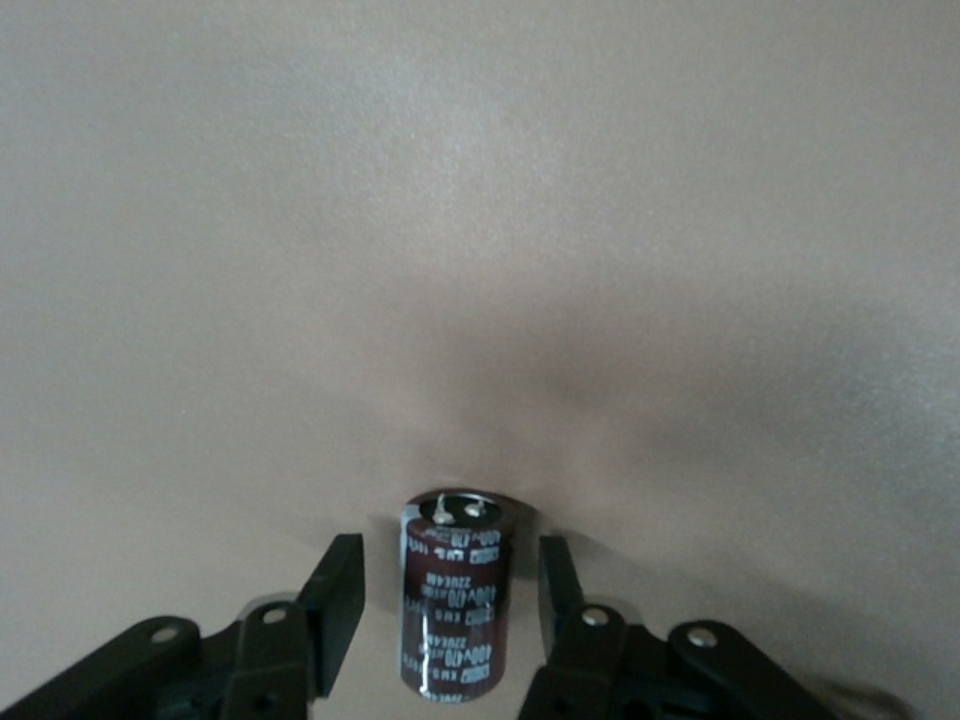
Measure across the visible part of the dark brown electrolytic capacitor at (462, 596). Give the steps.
Actual span ≈ 2.6 cm
Endpoints: (402, 593), (507, 599)
Apparent span = √((507 − 402)² + (599 − 593)²) = 105 px
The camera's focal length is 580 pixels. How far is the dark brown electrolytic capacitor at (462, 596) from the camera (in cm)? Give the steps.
Depth = focal length × actual span ÷ apparent span = 580 × 2.6 ÷ 105 = 14.4 cm
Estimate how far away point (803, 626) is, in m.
0.152
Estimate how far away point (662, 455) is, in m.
0.151
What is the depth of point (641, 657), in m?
0.110
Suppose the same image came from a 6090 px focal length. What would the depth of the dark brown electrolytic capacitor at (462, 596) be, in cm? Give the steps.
Depth = focal length × actual span ÷ apparent span = 6090 × 2.6 ÷ 105 = 150.8 cm
